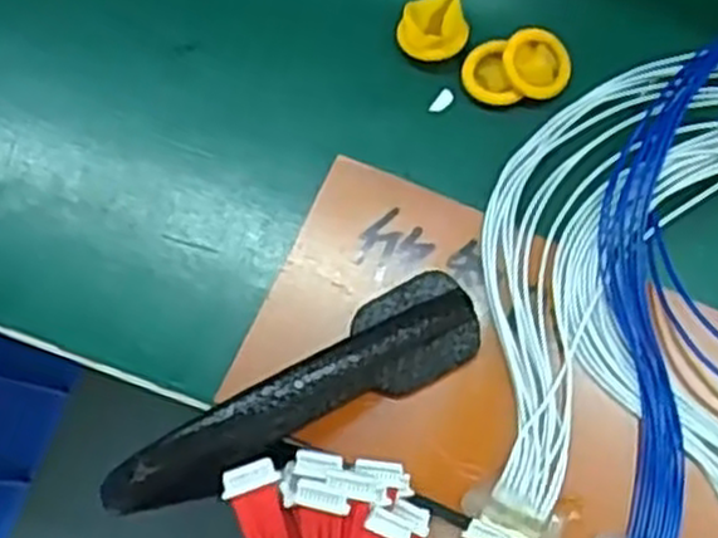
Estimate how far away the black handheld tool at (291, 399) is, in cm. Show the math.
Edges: (105, 509), (472, 301)
Physical size parallel to the image plane ≈ 10.0 cm
Size in the image = √((472 − 105)² + (509 − 301)²) = 422 px
Focal length ≈ 930 px
Depth = focal length × physical size ÷ size in the image = 930 × 10.0 ÷ 422 = 22.0 cm
